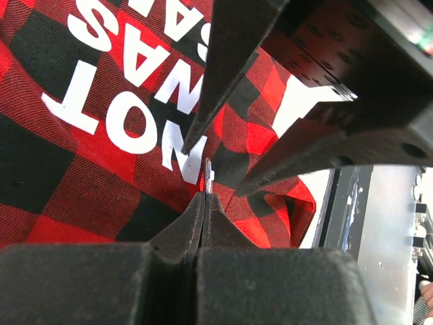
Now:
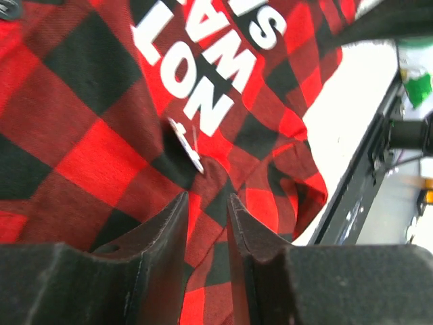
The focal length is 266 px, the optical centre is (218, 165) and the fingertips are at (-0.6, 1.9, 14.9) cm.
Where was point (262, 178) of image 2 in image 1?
[241, 206]
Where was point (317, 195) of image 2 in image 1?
[305, 203]
